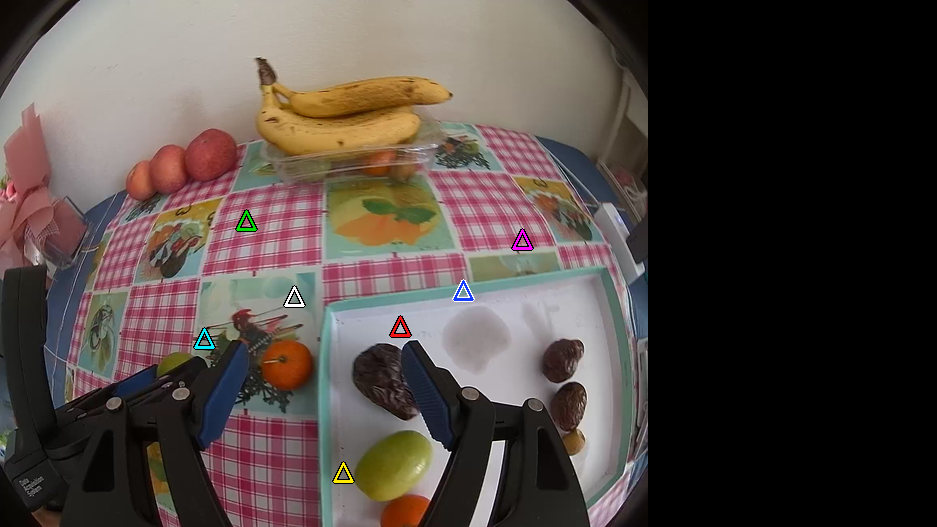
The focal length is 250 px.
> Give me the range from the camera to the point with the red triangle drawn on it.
17.1 centimeters.
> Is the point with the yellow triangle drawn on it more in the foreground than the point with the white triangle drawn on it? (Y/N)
Y.
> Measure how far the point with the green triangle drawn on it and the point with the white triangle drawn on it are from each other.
10.6 centimeters.
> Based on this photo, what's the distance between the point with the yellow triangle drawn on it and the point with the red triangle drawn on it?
11.2 centimeters.
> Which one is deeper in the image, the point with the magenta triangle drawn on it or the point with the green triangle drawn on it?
The point with the green triangle drawn on it.
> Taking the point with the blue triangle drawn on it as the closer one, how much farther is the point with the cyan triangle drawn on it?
4.6 centimeters.
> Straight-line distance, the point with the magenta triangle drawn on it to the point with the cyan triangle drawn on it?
30.8 centimeters.
